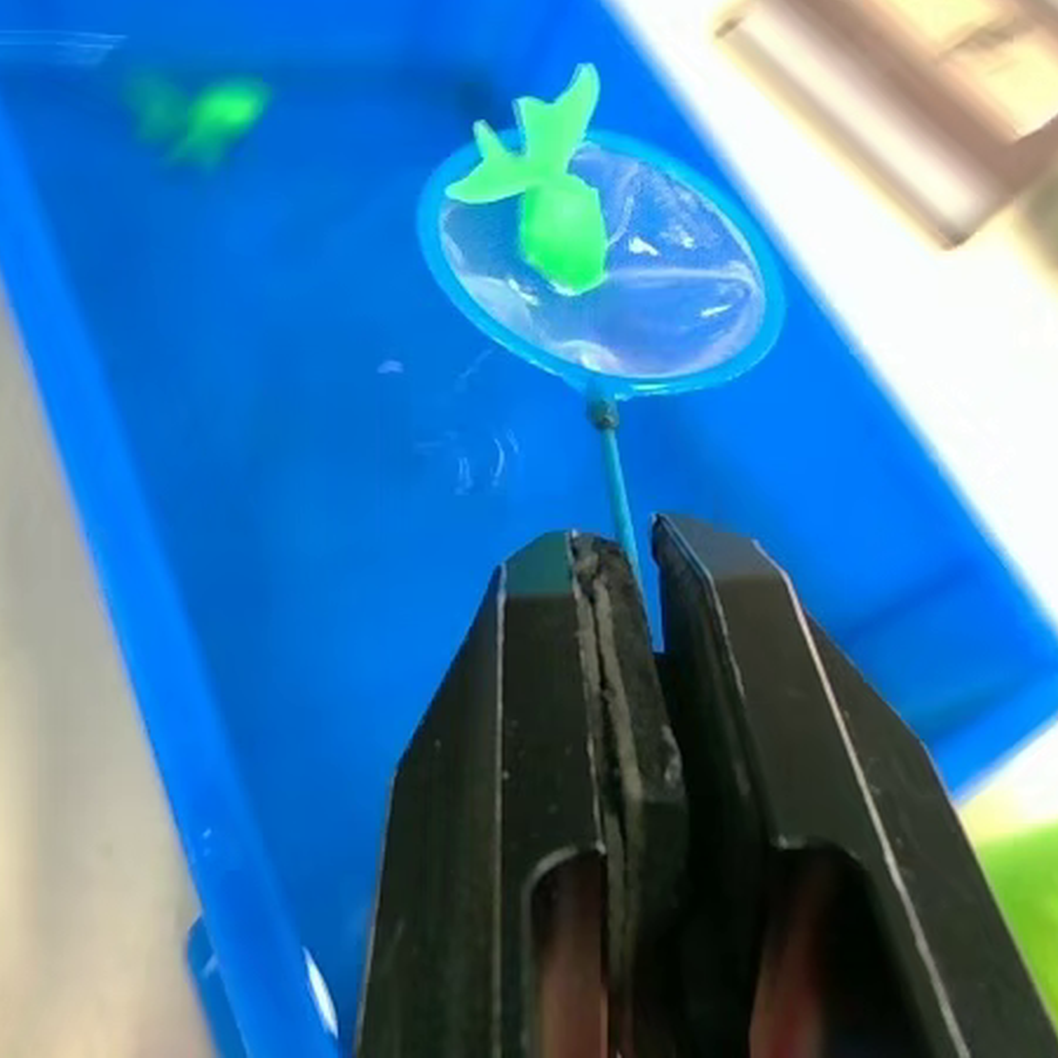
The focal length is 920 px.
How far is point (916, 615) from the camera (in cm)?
23.3
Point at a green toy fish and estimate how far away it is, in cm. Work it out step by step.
Location: (566, 238)
Opposite edges: (451, 184), (580, 178)
Span in the image = √((580 - 451)² + (184 - 178)²) = 129 px
Actual span ≈ 2.7 cm
Distance = focal length × actual span / span in the image = 920 × 2.7 / 129 = 19.3 cm
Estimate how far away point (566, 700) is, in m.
0.064
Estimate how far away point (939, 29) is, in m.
0.458
